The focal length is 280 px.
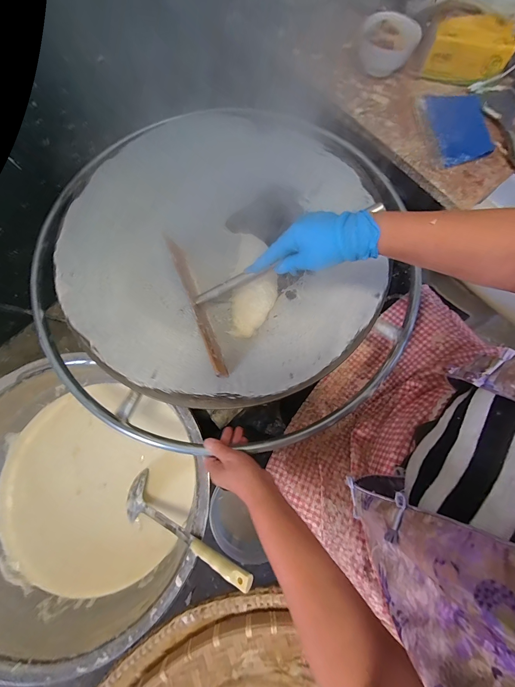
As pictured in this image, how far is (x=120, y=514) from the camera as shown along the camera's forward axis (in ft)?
2.15

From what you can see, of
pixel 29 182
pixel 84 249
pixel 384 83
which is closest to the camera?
pixel 84 249

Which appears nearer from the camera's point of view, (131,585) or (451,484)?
(451,484)

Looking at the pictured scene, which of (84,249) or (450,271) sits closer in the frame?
(450,271)

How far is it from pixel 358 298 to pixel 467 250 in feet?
0.56

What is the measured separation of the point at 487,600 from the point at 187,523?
603 mm

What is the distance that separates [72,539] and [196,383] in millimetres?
534

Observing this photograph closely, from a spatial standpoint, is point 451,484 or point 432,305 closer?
point 451,484

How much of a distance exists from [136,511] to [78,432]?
26.1 cm

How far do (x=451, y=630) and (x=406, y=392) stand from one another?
345 mm

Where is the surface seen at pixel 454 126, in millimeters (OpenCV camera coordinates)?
(398, -438, 572)

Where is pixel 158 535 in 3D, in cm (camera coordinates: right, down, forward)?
(-22.5, 43.5, 64.1)

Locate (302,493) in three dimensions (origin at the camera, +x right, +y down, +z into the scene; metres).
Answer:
(0.071, 0.240, 0.453)

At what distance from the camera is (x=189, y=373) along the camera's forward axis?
1.432 ft

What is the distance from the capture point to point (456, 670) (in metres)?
0.18

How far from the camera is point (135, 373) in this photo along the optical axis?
43.3 cm

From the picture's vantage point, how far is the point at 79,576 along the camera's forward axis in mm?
608

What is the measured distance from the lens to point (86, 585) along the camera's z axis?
1.973 feet

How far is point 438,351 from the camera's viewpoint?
511mm

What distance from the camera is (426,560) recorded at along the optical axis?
200mm

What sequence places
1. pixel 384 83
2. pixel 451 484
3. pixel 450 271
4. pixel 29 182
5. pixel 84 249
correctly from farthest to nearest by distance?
pixel 29 182 → pixel 384 83 → pixel 84 249 → pixel 450 271 → pixel 451 484

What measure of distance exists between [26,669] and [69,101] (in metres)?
1.19

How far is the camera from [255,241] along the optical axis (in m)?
0.49
